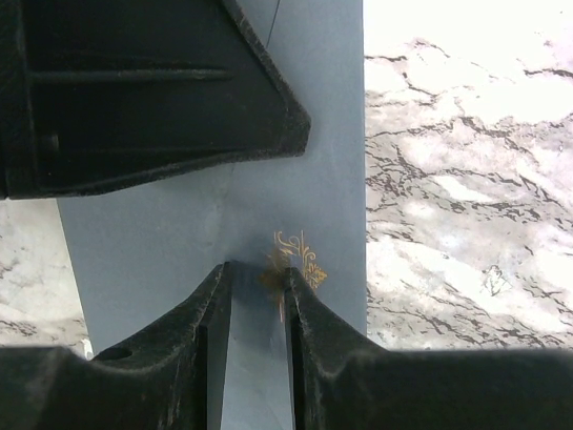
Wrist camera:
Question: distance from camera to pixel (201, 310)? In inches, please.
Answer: 4.0 inches, roughly.

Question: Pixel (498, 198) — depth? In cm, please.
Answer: Its depth is about 14.0 centimeters.

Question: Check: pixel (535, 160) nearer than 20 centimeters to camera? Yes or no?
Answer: Yes.

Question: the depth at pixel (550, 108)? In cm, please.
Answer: 13.1 centimeters or so.

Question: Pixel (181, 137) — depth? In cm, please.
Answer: Somewhere near 10.2 centimeters.

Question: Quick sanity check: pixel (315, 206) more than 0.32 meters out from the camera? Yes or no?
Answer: No.

